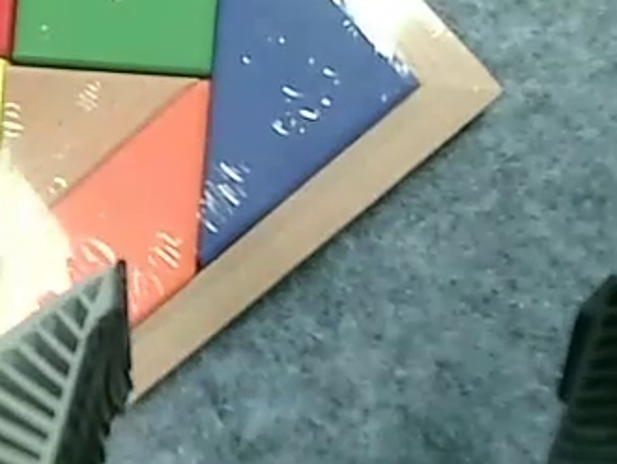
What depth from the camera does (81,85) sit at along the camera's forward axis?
185mm

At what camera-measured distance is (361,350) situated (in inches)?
7.68

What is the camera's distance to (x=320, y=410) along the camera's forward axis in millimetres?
197

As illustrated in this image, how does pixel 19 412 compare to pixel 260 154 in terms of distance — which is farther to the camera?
pixel 260 154

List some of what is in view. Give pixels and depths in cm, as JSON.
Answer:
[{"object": "wooden tray", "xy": [445, 103], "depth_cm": 18.7}]

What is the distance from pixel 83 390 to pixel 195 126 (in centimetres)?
9.5

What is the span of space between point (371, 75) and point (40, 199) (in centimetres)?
7.9

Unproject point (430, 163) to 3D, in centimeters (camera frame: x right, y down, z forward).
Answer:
(2.7, -1.5, 19.1)

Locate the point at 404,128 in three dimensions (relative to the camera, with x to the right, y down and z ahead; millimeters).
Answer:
(21, -23, 187)

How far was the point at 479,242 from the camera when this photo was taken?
0.193m

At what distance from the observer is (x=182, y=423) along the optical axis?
0.640 ft

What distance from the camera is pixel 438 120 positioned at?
187 mm

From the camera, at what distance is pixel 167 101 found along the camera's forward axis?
0.611 feet

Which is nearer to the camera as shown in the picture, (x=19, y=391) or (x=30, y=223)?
(x=19, y=391)

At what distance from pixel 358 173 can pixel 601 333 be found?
8.3cm

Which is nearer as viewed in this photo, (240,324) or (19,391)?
(19,391)

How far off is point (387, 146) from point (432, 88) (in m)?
0.016

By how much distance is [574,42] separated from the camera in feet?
0.625
